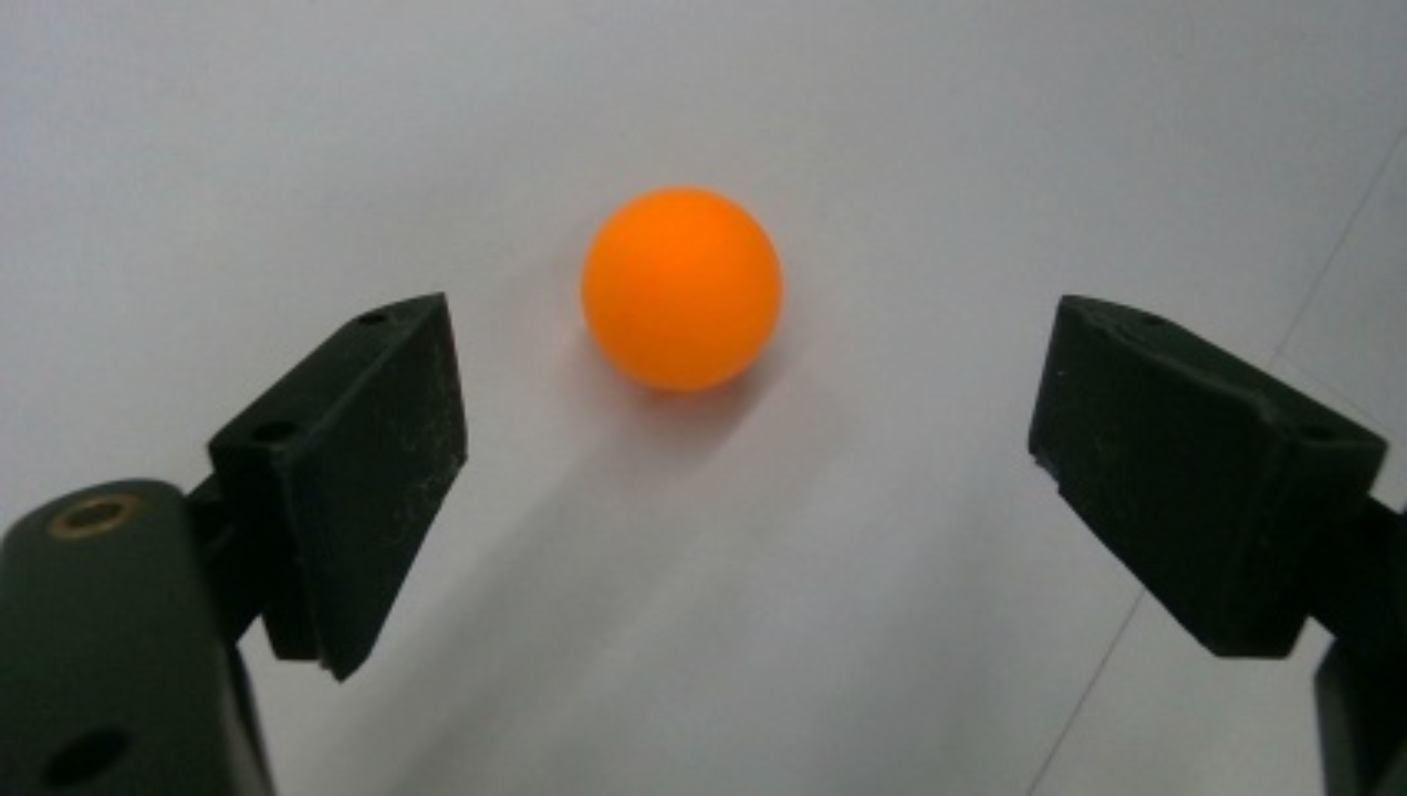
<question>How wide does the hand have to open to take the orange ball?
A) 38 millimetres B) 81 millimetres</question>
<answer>A</answer>
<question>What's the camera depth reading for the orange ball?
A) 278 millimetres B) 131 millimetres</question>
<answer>B</answer>
